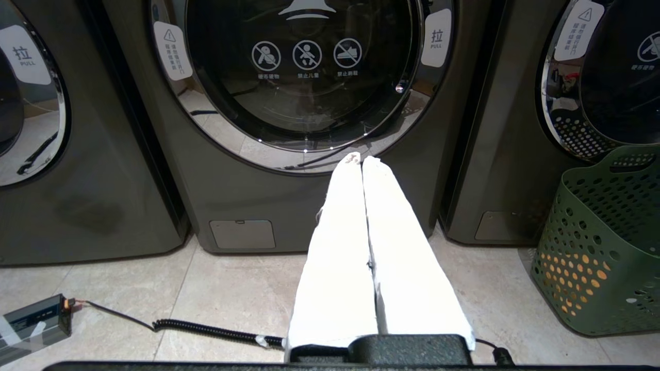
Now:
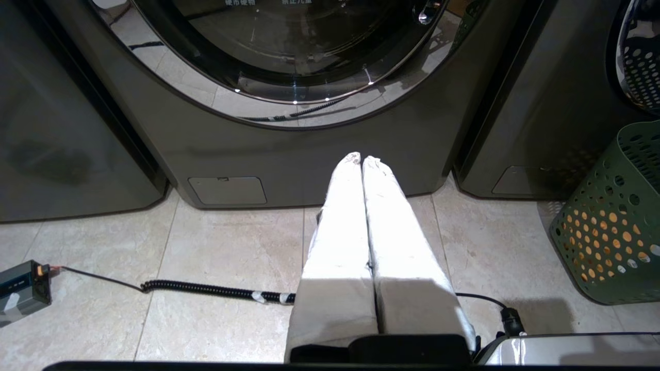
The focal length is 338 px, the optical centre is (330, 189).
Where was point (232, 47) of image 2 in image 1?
[260, 108]
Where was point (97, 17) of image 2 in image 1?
[168, 87]
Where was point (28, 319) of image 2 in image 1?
[47, 350]
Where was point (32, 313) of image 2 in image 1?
[52, 344]
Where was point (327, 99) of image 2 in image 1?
[331, 148]
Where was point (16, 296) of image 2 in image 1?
[43, 324]
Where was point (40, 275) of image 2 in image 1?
[66, 307]
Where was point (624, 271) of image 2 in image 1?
[592, 293]
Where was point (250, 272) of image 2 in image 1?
[258, 309]
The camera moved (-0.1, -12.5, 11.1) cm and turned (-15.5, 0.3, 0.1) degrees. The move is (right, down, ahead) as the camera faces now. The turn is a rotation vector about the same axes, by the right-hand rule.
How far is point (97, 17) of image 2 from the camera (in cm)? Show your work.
Match in image 1: (168, 87)
Lens distortion: small
With the camera's turn undone = (168, 87) rotated by (15.5, -0.3, -0.1) degrees = (144, -25)
Disparity in x = 144 - 97 = 47 px
Pixels from centre = 144 - 330 = -186 px
Depth = (focal length · move right - pixels from centre · move ahead) / disparity = (338 · (-0.1) - (-186) · 11.1) / 47 = (-33.8 - (-2064.6)) / 47 = 2030.8 / 47 = 43.2 cm
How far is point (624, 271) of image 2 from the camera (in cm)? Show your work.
Match in image 1: (592, 293)
Lens distortion: small
With the camera's turn undone = (592, 293) rotated by (15.5, -0.3, -0.1) degrees = (578, 198)
Disparity in y = 198 - 271 = -73 px
Pixels from centre = 198 - 189 = 9 px
Depth = (focal length · move down - pixels from centre · move ahead) / disparity = (338 · (-12.5) - 9 · 11.1) / (-73) = (-4225 - 99.9) / (-73) = -4324.9 / (-73) = 59.2 cm
